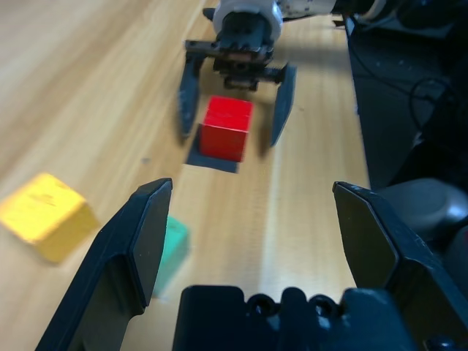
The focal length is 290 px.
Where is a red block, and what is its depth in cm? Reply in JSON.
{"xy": [224, 126], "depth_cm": 24.3}
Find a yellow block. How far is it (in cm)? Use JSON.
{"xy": [51, 217], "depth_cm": 17.8}
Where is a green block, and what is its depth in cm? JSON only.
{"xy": [176, 241], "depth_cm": 17.7}
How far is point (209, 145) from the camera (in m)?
0.260
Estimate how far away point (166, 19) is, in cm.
42.4
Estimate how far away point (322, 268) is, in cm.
21.5
